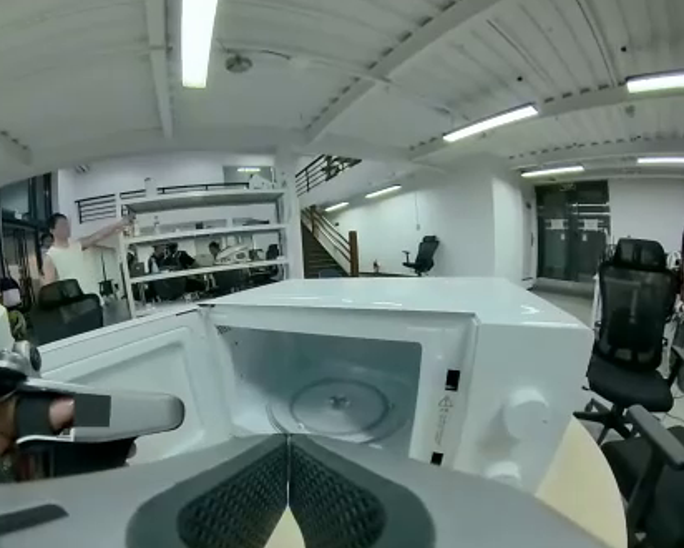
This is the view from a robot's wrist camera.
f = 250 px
Which object lies further away from the lens, the spot at pixel [473, 143] or the spot at pixel [498, 414]?
(1) the spot at pixel [473, 143]
(2) the spot at pixel [498, 414]
1
Can you tell how far the spot at pixel [226, 372] is from the camera?
(1) 0.68 m
(2) 0.34 m
2
If I'm looking through this camera, how far away is the spot at pixel [502, 163]?
(1) 7.40 m
(2) 4.43 m
2
Please report the distance between the lens and the spot at pixel [161, 469].
(1) 0.14 m
(2) 0.08 m
(3) 0.05 m
3
The spot at pixel [346, 143] closer than 2 m to the lens?
(1) Yes
(2) No
2
Find out if the spot at pixel [457, 203] is farther than 3.3 m from the camera
(1) No
(2) Yes
2
